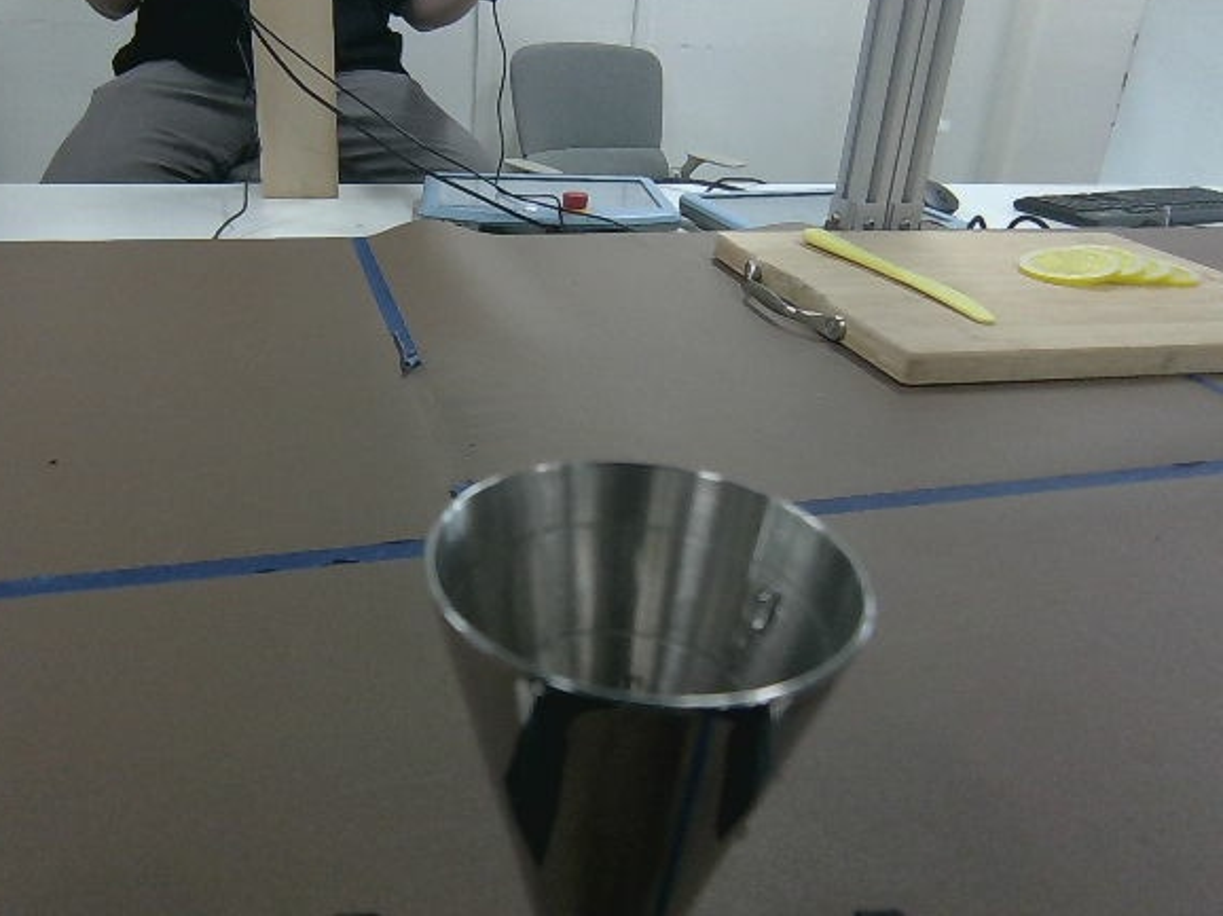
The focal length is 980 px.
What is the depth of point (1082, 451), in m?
0.425
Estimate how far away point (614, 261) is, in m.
0.660
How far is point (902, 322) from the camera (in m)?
0.514
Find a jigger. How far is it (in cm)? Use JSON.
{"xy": [652, 625], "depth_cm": 13.0}
